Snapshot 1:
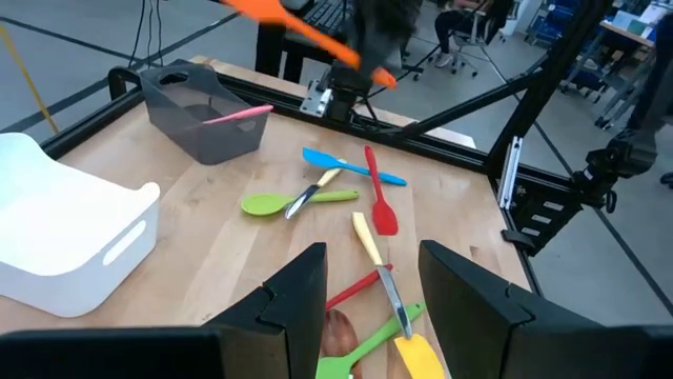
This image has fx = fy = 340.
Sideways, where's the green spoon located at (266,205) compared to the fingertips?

The lateral shift required before the jaws line up with the green spoon located at (266,205) is 0.117 m to the left.

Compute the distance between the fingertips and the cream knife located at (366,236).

From the fingertips, the distance to the cream knife located at (366,236) comes to 0.391 m.

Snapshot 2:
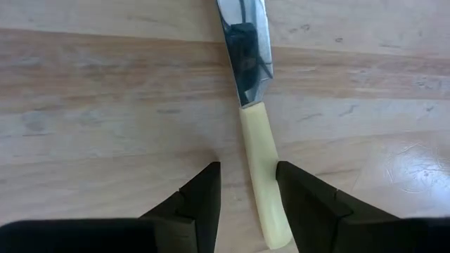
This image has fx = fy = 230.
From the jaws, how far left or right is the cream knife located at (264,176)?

Lining my fingers up with the cream knife located at (264,176) takes a sideways move of 0.005 m to the right.

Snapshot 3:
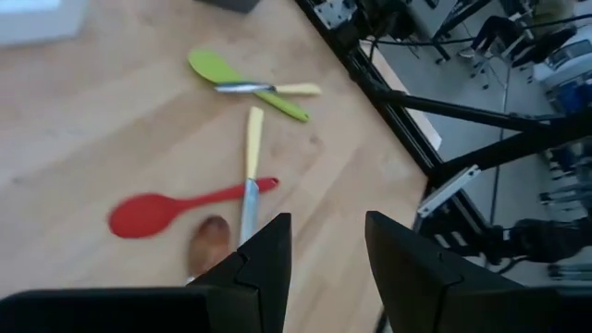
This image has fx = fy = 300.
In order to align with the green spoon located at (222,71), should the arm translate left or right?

Measured against the claw, the green spoon located at (222,71) lies left.

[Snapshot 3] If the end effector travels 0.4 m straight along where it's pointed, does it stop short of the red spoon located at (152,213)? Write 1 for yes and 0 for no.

0

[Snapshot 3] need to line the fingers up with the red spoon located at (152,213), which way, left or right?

With the gripper as reference, the red spoon located at (152,213) sits to the left.

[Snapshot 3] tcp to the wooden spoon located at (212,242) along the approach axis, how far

The forward offset of the wooden spoon located at (212,242) from the gripper's fingertips along the gripper's pointing direction is 0.174 m.

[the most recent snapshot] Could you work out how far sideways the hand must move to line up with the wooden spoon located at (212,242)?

Taken left-right from the claw, the wooden spoon located at (212,242) is located 0.102 m to the left.

